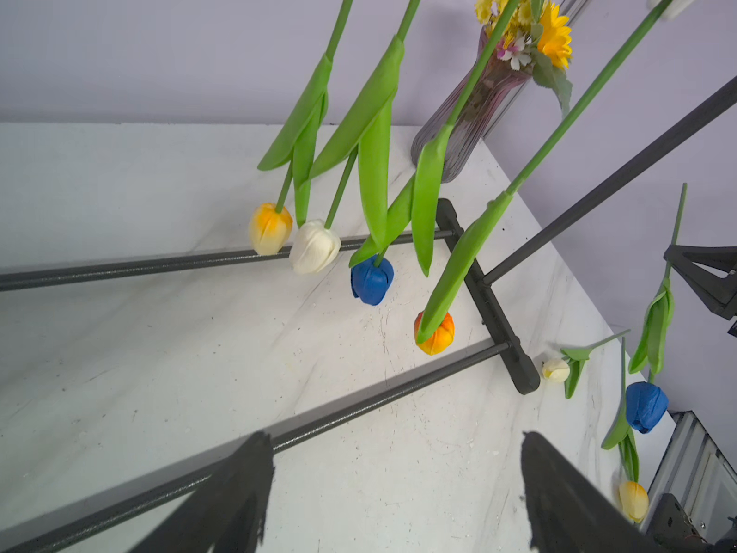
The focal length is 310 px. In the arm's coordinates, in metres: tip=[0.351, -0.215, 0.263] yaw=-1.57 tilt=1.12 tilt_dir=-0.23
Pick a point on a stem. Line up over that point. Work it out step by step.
Stem: at (353, 155)
Where the gripper would land: (282, 483)
Error right in the image ≈ -0.017 m (measured parallel to the ground, though from here the point appears right of the landing spot)
Error up in the image ≈ 0.170 m
Image right, in the arm's axes = (cos(yaw), sin(yaw)) = (cos(-1.57), sin(-1.57)) = (0.001, -1.000)
Image up, in the arm's axes = (-sin(yaw), cos(yaw)) = (1.000, 0.001)
Move = error right * image right + error up * image up = -0.017 * (0.001, -1.000) + 0.170 * (1.000, 0.001) = (0.170, 0.017) m
Goal = tip + move = (0.351, -0.215) + (0.170, 0.017) = (0.521, -0.198) m
Distance to move = sqrt(0.170^2 + 0.017^2) = 0.171 m
Already lined up (within 0.02 m)? 0.171 >= 0.02, so no
